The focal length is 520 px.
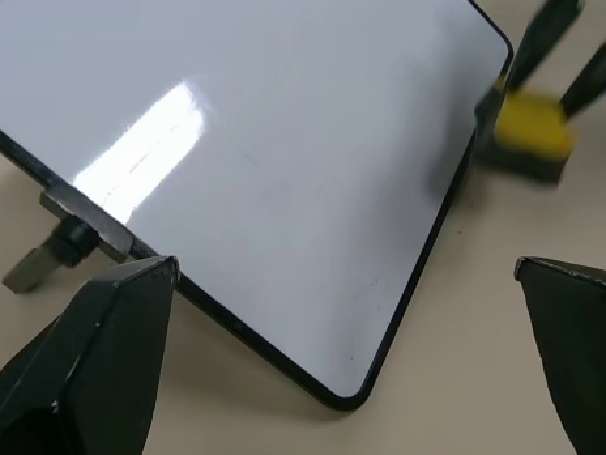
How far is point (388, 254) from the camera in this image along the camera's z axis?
0.19 meters

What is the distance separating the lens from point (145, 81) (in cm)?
15.9

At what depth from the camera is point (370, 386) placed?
0.16m

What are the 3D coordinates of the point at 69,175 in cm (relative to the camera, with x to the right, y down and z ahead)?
(-6.3, -1.4, 13.9)

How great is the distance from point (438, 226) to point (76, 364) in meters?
0.17

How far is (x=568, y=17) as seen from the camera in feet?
0.73

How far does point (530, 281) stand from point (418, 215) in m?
0.10

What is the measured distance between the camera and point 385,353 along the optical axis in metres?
0.17

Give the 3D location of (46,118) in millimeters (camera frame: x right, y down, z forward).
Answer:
(-70, -30, 141)

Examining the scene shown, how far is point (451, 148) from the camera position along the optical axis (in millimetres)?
220

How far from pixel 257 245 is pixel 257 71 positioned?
65 mm

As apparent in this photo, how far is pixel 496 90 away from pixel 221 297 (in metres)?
0.17

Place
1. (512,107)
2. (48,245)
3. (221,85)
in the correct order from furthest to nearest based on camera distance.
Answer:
(512,107) > (221,85) > (48,245)

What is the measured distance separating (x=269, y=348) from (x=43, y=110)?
0.09 meters

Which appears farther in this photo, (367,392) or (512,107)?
(512,107)

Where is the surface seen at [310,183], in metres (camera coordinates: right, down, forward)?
(0.002, -0.015, 0.179)

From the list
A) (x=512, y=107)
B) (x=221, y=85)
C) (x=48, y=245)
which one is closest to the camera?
(x=48, y=245)

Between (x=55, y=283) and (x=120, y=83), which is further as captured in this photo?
(x=55, y=283)

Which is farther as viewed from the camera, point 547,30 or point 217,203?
point 547,30

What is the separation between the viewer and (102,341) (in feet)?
0.22

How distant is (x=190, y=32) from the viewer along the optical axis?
174 millimetres

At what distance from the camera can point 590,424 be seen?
3.03 inches

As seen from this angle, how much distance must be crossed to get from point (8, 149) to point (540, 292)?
0.431ft
